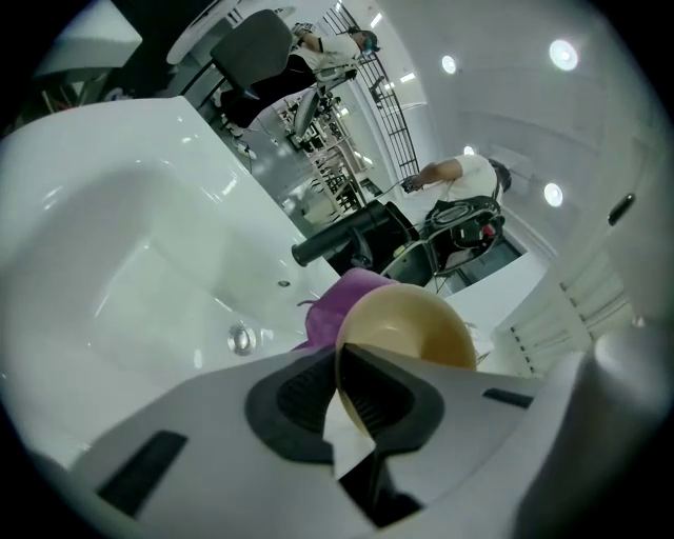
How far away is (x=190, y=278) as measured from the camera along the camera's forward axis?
119 mm

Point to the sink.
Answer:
(127, 275)

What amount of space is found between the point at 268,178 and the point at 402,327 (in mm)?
1675

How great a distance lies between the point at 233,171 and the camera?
0.192 meters

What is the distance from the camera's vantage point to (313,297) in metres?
0.290

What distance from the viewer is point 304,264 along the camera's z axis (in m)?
0.285

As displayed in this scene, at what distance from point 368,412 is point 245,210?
0.260 meters

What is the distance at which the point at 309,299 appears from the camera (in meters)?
0.281

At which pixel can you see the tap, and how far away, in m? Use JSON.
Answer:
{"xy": [348, 237], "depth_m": 0.255}

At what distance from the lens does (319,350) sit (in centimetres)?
9.4

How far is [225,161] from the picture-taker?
0.596 feet

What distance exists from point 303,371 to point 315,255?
0.717 ft

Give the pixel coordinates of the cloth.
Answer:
(348, 296)

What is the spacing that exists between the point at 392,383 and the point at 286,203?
5.590 feet

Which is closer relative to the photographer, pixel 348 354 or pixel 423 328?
pixel 348 354

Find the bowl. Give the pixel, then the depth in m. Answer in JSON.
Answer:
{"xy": [411, 327], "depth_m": 0.128}

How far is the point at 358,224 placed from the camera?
244 millimetres

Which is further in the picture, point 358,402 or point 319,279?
point 319,279

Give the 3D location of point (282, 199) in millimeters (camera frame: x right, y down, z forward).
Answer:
(-548, -679, 1457)

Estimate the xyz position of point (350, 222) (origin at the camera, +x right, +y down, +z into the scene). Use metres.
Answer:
(0.019, -0.072, 0.247)

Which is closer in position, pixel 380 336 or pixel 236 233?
pixel 380 336
